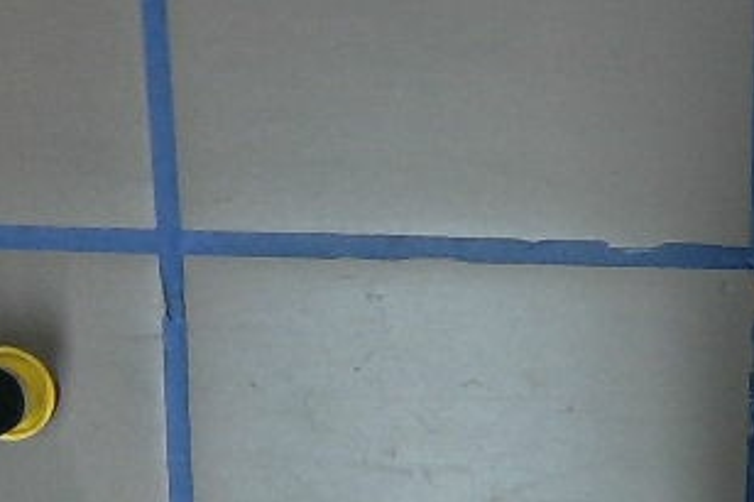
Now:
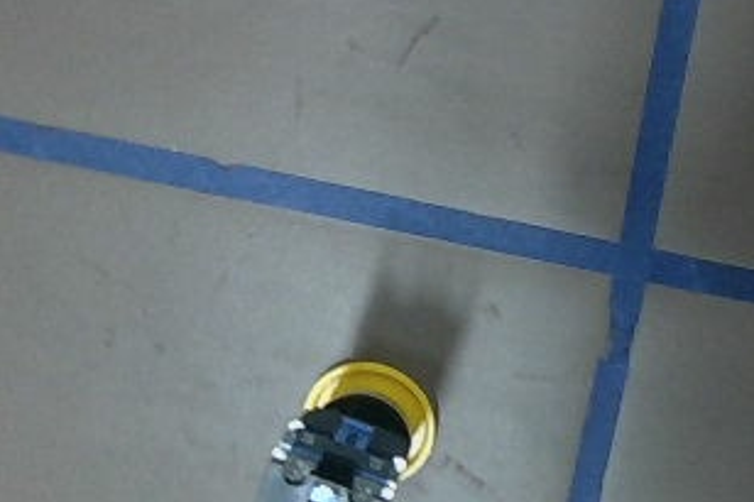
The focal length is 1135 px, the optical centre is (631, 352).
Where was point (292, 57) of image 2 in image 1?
out of view
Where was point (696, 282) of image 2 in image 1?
[217, 248]
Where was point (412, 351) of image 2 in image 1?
[28, 333]
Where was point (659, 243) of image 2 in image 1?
[184, 223]
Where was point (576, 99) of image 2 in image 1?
[101, 131]
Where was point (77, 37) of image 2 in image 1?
out of view
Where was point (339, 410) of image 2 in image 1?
out of view
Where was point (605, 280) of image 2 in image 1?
[152, 257]
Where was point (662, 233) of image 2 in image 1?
[184, 216]
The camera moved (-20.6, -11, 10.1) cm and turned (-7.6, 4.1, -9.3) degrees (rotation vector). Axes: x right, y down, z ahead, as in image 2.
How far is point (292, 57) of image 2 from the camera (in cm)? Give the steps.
Same point in image 1: out of view, so can't triangulate
Estimated depth ≈ 31.4 cm
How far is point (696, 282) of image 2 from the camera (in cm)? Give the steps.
Same point in image 1: (217, 248)
Lens distortion: small
Without the rotation = (217, 248) rotated by (7.6, -4.1, 9.3) degrees = (147, 12)
Disparity in x = 147 - 696 = -549 px
Pixels from centre = 147 - 631 = -484 px
Depth = (focal length · move right - pixels from centre · move ahead) / disparity = (1135 · (-20.6) - (-484) · 10.1) / (-549) = (-23381 - (-4888.4)) / (-549) = -18492.6 / (-549) = 33.7 cm
